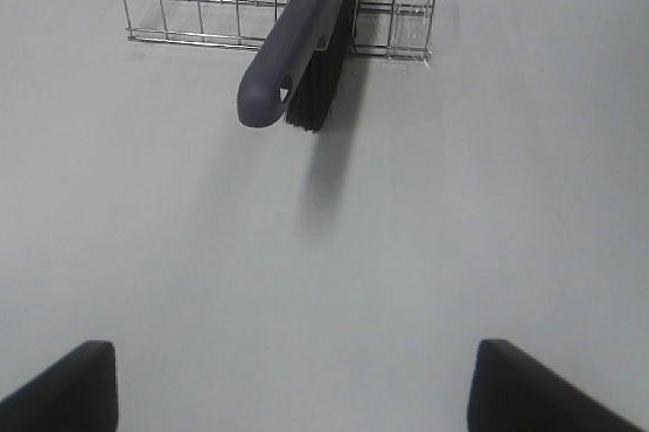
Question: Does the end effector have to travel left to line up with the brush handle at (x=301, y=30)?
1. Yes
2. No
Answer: 2

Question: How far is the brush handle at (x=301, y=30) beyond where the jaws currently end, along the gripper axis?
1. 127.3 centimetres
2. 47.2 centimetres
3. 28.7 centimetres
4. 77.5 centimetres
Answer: 3

